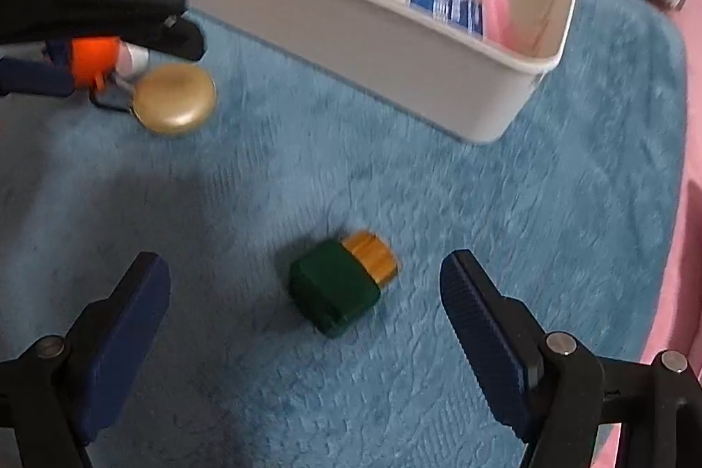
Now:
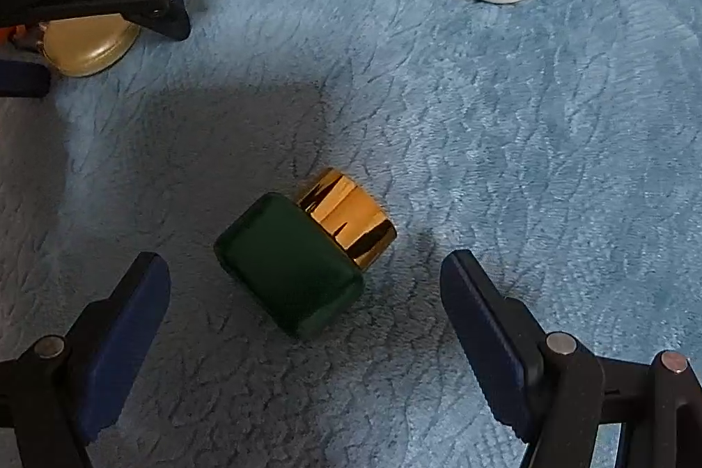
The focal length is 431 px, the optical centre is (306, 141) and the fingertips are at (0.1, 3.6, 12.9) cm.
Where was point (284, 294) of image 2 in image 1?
[329, 297]
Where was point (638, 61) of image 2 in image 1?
[560, 189]
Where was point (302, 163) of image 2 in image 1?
[333, 224]
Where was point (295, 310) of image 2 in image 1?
[340, 310]
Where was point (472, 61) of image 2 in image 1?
[449, 178]
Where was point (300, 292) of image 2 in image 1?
[344, 299]
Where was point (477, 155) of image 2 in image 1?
[446, 237]
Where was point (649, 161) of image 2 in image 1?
[558, 253]
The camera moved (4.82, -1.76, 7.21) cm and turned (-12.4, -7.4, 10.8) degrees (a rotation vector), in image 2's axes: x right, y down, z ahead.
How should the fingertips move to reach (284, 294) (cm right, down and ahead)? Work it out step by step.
Same point in image 1: (329, 297)
Lens distortion: small
Corrected for the turn = (329, 297) rotated by (12.4, 7.4, -10.8) degrees = (402, 188)
Shift in x = 402 − 284 = 118 px
Pixels from centre = 402 − 306 = 96 px
Depth = (focal length × move right − pixels from centre × move ahead) ÷ shift = (431 × 4.82 − 96 × 7.21) ÷ 118 = (2077.42 − 692.16) ÷ 118 = 1385.26 ÷ 118 = 11.7 cm
Right of the camera ≈ -0.6 cm
Down from the camera ≈ 4.4 cm
Offset = (right, down, depth) − fingertips = (-0.6, 4.4, 11.7) − (0.1, 3.6, 12.9) = (-0.7, 0.8, -1.2) cm
Between the fingers? yes
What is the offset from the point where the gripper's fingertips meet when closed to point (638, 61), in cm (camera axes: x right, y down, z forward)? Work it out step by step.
Same point in image 1: (560, 189)
Lens distortion: too large to triangulate
Depth ≈ 13.3 cm
Right of the camera ≈ 13.4 cm
Down from the camera ≈ -3.2 cm
Offset = (right, down, depth) − fingertips = (13.4, -3.2, 13.3) − (0.1, 3.6, 12.9) = (13.3, -6.8, 0.4) cm
Between the fingers? no
